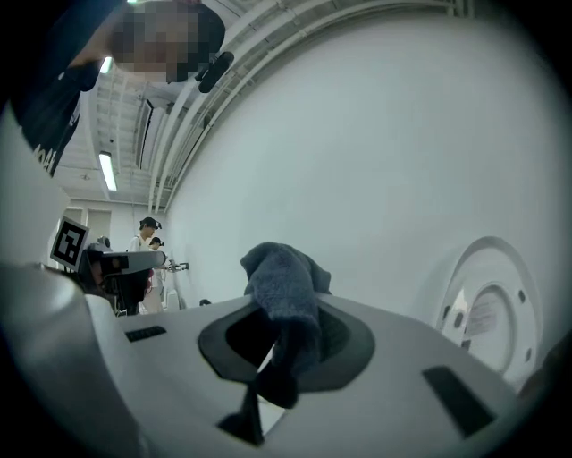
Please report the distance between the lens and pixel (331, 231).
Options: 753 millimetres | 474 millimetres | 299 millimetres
474 millimetres
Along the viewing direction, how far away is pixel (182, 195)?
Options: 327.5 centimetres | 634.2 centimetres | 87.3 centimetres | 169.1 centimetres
169.1 centimetres
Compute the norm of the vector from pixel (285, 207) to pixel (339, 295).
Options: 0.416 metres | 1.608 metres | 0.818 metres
0.416 metres
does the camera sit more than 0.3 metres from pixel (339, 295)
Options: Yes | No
Yes
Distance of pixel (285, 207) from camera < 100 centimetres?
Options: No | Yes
Yes
